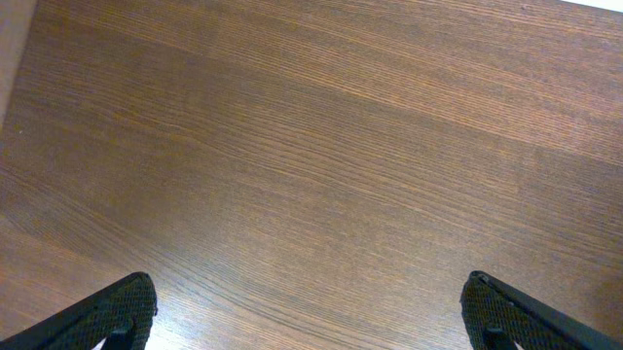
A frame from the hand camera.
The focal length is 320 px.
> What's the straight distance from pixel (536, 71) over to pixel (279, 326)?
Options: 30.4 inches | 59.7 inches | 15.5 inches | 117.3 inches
15.5 inches
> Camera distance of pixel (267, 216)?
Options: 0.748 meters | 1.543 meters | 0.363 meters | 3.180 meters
0.363 meters
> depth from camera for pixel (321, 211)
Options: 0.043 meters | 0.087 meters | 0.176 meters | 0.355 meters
0.355 meters
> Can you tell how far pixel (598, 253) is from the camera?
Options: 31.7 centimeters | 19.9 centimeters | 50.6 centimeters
31.7 centimeters
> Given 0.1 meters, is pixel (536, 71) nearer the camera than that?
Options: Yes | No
No
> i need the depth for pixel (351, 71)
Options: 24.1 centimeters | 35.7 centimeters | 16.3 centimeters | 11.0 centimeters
35.7 centimeters
